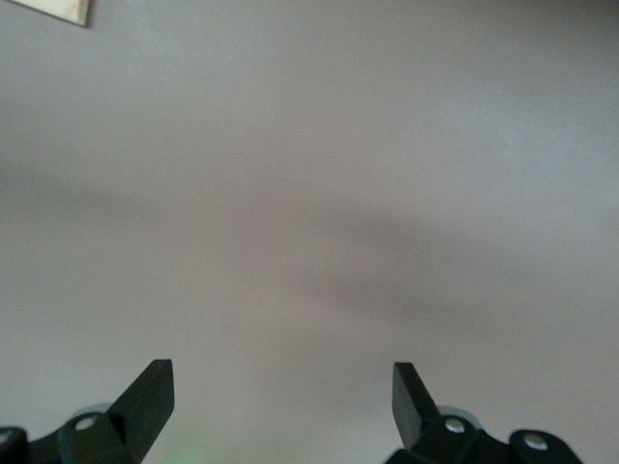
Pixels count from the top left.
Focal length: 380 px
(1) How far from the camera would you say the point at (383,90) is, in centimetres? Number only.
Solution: 45.9
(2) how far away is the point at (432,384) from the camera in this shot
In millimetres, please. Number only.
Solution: 597
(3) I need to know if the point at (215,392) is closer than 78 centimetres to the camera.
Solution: Yes.
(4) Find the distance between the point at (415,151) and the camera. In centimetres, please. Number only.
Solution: 48.4
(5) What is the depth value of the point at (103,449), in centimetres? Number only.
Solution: 9.5
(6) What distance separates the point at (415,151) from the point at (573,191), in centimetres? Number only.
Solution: 23.4
